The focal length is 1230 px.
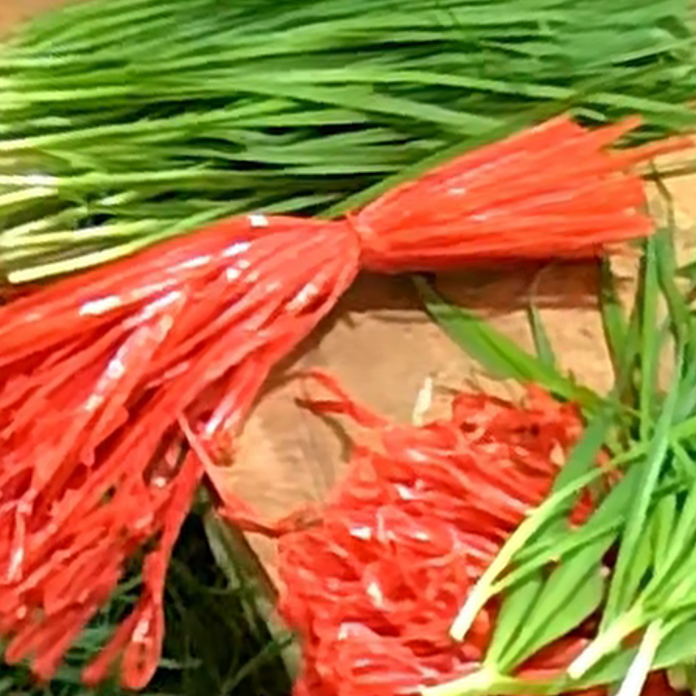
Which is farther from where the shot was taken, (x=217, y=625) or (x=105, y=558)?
(x=217, y=625)

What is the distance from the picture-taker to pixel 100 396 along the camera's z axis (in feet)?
1.55

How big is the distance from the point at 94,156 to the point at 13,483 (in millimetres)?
160

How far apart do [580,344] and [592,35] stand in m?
0.22

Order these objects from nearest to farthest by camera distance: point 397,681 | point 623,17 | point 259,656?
1. point 397,681
2. point 623,17
3. point 259,656

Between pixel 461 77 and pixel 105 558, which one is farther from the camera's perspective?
pixel 461 77

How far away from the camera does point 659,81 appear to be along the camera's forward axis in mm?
677

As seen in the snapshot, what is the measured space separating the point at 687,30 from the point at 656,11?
0.85 inches

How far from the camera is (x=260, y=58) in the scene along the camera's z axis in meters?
0.60

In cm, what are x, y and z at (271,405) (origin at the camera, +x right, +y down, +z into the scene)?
(-3.3, 2.4, 52.8)

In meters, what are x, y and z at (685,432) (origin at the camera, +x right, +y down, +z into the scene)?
(0.123, 0.030, 0.455)

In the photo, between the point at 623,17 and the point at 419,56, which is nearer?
the point at 419,56

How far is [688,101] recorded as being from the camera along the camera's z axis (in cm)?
68.2

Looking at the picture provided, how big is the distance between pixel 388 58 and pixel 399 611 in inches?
12.63

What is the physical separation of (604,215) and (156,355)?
0.21 meters

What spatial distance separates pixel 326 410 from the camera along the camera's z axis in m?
0.52

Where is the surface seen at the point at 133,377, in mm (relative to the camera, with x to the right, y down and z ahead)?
(-84, 11, 480)

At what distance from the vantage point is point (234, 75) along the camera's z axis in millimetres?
596

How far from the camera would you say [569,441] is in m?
0.48

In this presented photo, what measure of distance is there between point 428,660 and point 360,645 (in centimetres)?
2.4

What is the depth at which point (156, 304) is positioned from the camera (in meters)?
0.48

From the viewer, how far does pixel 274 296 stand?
511 mm

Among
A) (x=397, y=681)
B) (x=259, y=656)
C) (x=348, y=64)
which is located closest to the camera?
(x=397, y=681)
